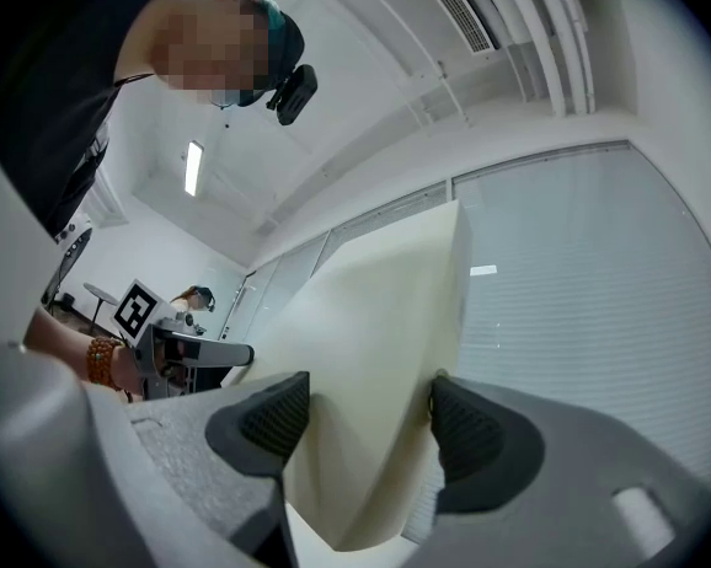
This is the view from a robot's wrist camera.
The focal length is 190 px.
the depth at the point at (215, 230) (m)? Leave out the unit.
3.616

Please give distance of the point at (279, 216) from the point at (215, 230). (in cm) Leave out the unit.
161.8

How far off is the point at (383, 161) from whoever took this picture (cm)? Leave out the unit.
184.2

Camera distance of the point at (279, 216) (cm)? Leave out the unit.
359.2

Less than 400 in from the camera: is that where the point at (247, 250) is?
Yep

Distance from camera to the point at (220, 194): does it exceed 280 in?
Nope

